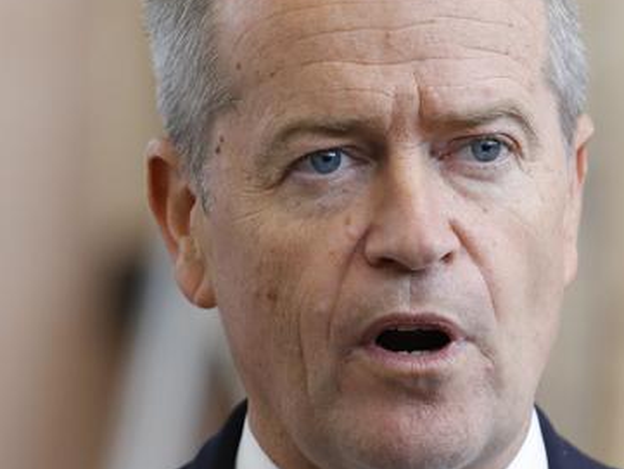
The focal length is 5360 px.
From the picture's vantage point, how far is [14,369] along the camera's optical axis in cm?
1542

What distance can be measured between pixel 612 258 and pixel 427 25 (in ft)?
29.7

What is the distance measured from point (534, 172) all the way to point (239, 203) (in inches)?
15.6

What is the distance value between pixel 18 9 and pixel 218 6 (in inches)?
328

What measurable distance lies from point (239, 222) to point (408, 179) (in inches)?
15.8

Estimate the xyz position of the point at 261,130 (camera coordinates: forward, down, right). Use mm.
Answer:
(6746, -131, -63)

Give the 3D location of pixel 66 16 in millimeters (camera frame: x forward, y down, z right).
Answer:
(15418, -627, -706)

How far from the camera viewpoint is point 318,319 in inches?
259

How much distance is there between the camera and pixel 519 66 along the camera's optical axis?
6736 millimetres

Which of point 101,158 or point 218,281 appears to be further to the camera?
point 101,158

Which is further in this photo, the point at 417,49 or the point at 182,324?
the point at 182,324

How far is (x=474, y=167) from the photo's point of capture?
6.61m

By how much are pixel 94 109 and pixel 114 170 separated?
9.9 inches

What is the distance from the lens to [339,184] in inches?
261

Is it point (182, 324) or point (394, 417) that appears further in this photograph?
point (182, 324)

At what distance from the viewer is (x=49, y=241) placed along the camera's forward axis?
51.0ft

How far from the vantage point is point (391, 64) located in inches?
259

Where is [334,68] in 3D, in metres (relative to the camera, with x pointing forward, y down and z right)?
(6.59, -0.20, 0.03)

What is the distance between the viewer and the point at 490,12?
672cm

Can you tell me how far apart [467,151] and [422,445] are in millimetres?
400

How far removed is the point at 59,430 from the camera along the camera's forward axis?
1571 cm
